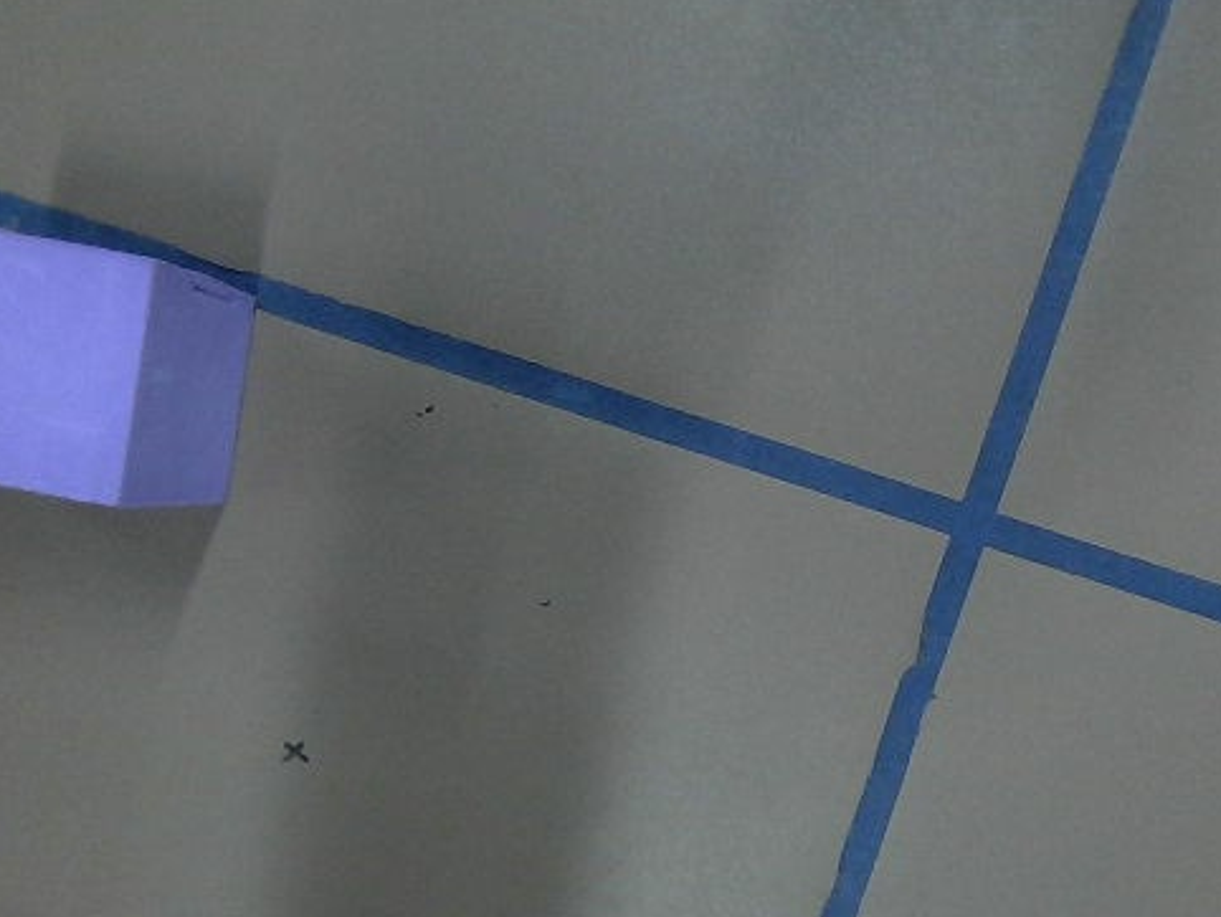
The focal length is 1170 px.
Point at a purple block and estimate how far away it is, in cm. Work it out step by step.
Pixel: (77, 373)
Edges: (44, 493), (88, 249)
Apparent size = √((88 - 44)² + (493 - 249)²) = 248 px
Physical size ≈ 5.9 cm
Depth = focal length · physical size / apparent size = 1170 · 5.9 / 248 = 27.8 cm
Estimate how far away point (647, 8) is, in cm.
32.7
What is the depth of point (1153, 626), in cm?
33.6
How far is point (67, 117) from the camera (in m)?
0.329
